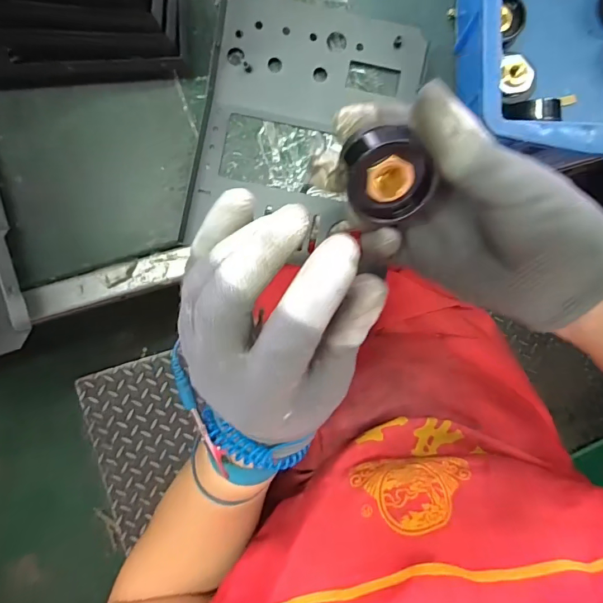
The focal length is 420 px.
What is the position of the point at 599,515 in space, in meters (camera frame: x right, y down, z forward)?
(0.178, 0.124, 0.247)

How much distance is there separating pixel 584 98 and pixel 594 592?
0.319 meters

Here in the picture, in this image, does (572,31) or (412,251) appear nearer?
(412,251)

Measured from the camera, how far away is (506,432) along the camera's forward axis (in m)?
0.374

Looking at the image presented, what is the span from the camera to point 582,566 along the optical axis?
0.729 feet

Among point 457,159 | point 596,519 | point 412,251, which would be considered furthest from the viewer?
point 596,519

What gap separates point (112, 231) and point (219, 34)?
0.541 feet

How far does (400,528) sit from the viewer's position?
0.259 m

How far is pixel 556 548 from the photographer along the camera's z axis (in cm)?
23.4

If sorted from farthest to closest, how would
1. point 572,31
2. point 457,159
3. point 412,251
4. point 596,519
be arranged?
point 572,31 → point 596,519 → point 412,251 → point 457,159

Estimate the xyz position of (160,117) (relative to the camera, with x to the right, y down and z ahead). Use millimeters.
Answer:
(-102, -139, 307)

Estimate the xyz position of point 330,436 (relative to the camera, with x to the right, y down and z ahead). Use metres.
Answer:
(0.029, 0.111, 0.376)

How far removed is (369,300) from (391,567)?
16.4cm

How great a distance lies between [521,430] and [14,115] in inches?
19.21

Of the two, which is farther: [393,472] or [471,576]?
[393,472]

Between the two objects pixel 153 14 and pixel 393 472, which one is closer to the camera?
pixel 153 14

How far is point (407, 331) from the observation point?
46.5 cm

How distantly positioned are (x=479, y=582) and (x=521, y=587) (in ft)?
0.067

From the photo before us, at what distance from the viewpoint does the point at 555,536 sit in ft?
0.787

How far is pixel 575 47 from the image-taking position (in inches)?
11.04

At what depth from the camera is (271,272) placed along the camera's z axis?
0.161 metres

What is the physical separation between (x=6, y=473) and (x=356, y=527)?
1.232 m

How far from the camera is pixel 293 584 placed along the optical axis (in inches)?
10.39
